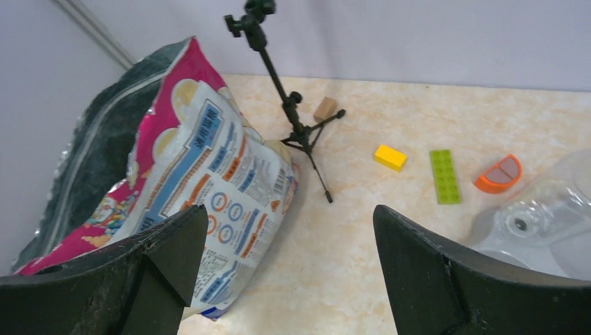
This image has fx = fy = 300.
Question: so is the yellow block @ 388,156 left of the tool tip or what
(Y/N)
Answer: N.

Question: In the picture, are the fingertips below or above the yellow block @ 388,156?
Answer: Below.

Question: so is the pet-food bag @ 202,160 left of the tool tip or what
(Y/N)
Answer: Y.

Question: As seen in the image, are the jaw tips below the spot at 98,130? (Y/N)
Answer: Y.

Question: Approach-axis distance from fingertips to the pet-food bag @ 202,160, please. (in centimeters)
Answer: ~14.4 cm.

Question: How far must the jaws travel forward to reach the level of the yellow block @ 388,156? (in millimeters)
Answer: ~274 mm.

